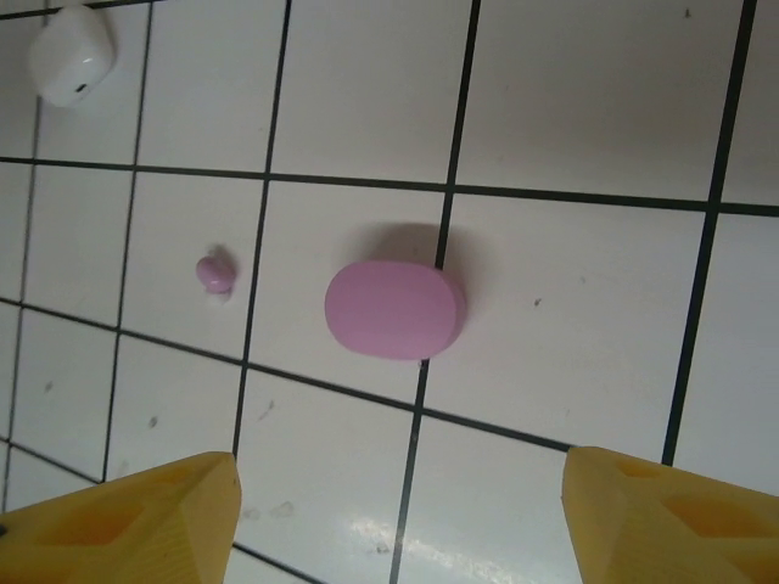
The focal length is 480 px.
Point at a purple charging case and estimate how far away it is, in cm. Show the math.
Pixel: (396, 308)
Endpoints: (391, 359), (399, 262)
Apparent span = √((399 - 391)² + (359 - 262)²) = 97 px
Real span ≈ 4.0 cm
Distance = focal length · real span / apparent span = 480 · 4.0 / 97 = 19.8 cm
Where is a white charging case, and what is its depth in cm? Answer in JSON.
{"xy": [73, 55], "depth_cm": 28.5}
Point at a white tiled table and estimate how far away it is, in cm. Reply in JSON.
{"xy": [584, 219], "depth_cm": 19.0}
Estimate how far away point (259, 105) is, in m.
0.252
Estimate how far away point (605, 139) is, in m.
0.186
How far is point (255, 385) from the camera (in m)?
0.254
